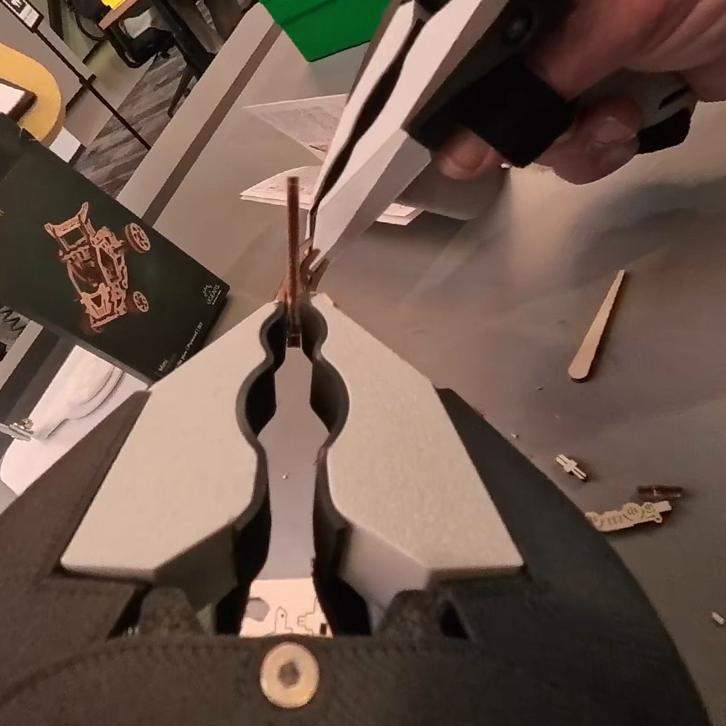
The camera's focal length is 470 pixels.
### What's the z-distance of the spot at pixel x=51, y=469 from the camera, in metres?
0.071

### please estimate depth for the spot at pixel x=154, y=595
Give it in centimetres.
5.7

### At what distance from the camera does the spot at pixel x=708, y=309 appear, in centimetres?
19.5

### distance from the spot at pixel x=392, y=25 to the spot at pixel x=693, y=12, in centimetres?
9.3

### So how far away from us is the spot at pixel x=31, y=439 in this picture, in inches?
15.3

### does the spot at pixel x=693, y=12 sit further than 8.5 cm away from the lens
Yes

